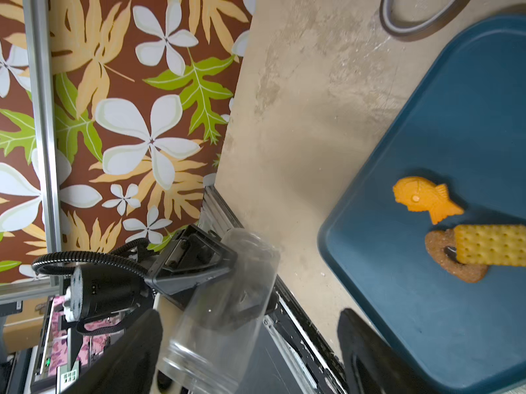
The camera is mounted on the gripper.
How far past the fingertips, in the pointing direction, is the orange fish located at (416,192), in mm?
Around 155 millimeters to go.
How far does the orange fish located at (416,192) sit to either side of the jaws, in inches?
My estimate is 7.1 inches right.
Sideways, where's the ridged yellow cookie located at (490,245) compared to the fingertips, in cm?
Looks like 21.1 centimeters right.
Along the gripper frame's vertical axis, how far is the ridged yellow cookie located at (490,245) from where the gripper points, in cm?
You'd move 3.4 centimeters down.
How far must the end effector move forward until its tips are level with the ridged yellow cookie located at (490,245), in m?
About 0.094 meters along the axis.
